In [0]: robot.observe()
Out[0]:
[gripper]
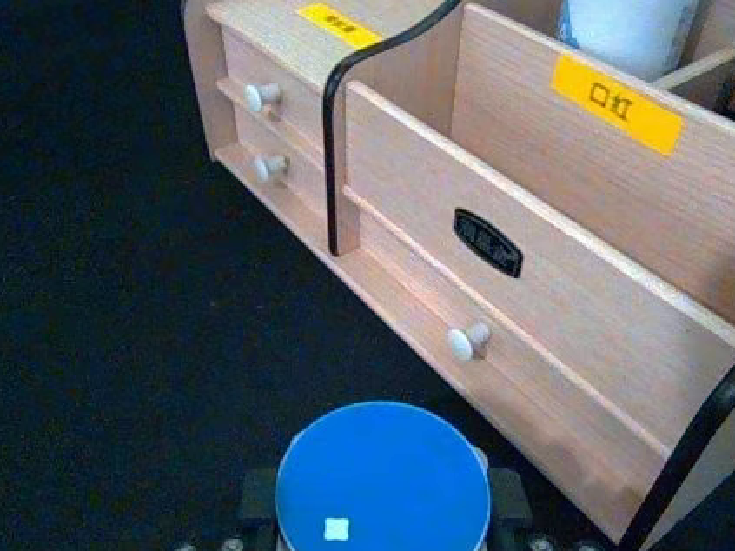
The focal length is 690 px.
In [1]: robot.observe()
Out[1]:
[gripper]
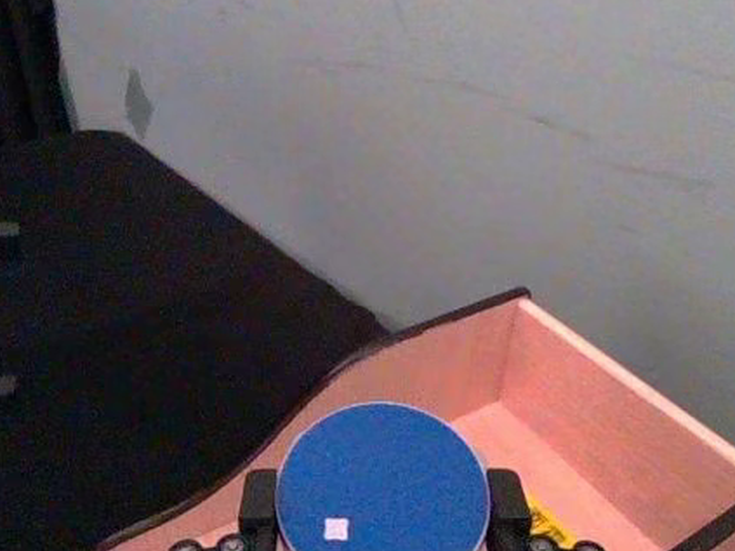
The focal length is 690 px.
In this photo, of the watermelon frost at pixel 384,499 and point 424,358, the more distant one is point 424,358.
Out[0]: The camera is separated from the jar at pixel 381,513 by 14.1 centimeters.
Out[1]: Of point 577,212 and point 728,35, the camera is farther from point 577,212.
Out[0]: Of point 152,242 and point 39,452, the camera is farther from point 152,242.
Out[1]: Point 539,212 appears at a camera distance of 34.5 centimeters.
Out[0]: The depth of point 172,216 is 33.5 centimeters.
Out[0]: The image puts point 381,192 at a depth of 25.7 centimeters.
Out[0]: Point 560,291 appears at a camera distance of 19.8 centimeters.
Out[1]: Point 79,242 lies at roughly 55.9 centimeters from the camera.
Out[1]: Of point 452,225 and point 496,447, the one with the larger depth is point 452,225.
